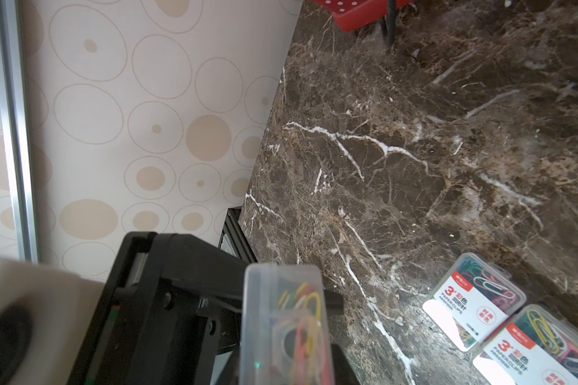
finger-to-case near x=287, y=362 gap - 3.0 centimeters
